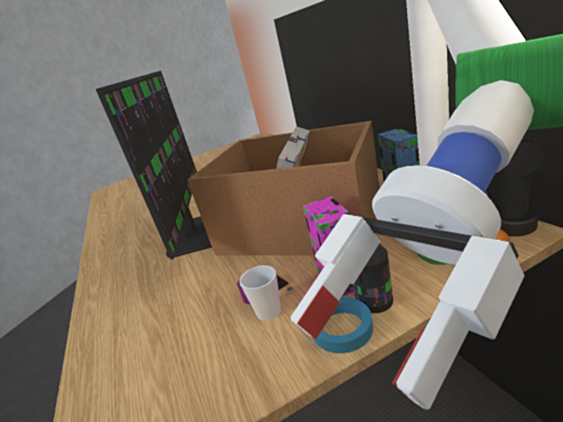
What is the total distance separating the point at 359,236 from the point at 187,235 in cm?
85.6

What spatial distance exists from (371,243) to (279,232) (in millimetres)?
569

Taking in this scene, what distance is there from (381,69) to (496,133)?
47.61 inches

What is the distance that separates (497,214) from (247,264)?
702 millimetres

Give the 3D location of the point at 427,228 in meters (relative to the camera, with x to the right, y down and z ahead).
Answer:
(0.097, 0.011, 0.236)

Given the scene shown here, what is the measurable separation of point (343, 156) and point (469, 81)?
734 millimetres

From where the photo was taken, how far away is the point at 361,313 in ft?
1.995

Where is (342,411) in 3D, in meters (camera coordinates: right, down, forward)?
(0.251, 0.827, 1.466)

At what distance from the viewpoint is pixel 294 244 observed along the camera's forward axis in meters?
0.844

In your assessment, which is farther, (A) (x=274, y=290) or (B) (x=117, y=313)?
(B) (x=117, y=313)

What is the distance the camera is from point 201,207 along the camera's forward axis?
881 millimetres

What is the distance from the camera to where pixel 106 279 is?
38.14 inches

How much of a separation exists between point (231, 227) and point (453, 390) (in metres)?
1.203

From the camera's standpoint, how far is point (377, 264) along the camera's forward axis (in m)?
0.588

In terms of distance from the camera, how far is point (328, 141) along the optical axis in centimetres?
99.4

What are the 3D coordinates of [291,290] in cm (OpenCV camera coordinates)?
(2.1, 16.3, 73.0)

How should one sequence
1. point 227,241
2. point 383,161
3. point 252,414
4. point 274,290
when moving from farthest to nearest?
point 383,161
point 227,241
point 274,290
point 252,414

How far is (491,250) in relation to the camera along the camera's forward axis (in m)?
0.187

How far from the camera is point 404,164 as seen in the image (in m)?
0.930

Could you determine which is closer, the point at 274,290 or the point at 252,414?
the point at 252,414

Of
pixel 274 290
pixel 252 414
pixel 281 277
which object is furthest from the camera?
pixel 281 277

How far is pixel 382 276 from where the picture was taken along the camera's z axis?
23.66 inches

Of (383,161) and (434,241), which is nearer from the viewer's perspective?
(434,241)
